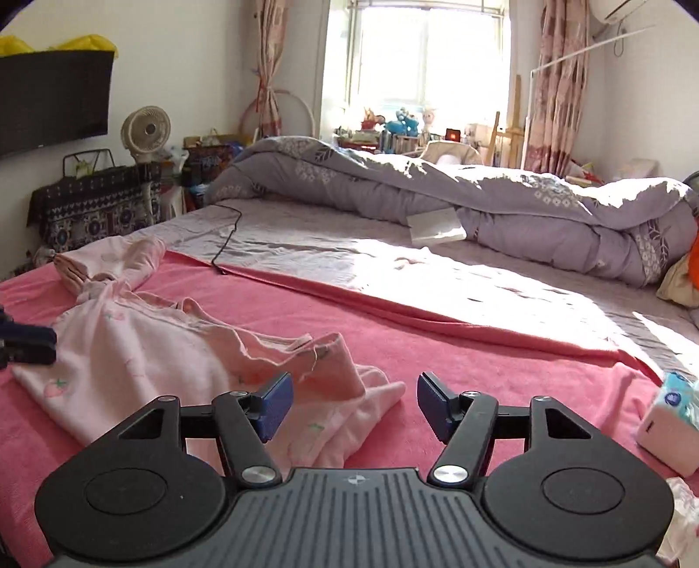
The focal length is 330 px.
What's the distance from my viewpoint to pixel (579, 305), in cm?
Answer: 56.2
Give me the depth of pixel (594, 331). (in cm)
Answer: 47.5
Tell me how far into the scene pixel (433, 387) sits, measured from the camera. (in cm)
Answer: 12.0
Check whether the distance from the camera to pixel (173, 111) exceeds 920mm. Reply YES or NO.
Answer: YES
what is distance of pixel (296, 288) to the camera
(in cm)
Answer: 50.0
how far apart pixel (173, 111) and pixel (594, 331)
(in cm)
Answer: 251.9
